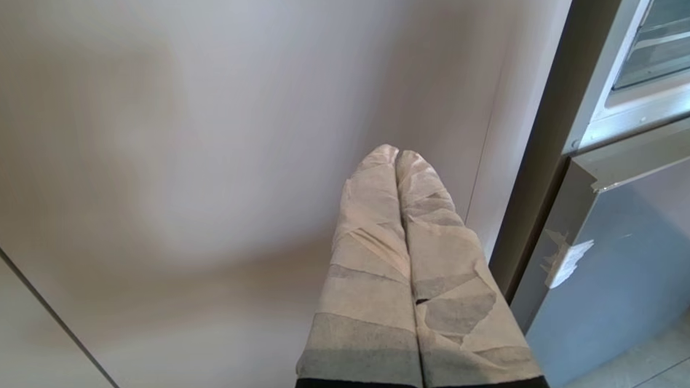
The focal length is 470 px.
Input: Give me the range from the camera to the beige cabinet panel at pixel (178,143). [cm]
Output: 37.3 centimetres.
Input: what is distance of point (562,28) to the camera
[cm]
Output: 46.4 centimetres.
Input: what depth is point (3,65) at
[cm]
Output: 28.9 centimetres.
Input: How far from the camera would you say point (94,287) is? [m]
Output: 0.437 metres.
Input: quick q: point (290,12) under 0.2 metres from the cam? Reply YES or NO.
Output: NO.
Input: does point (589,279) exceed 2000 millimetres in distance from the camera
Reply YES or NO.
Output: NO.
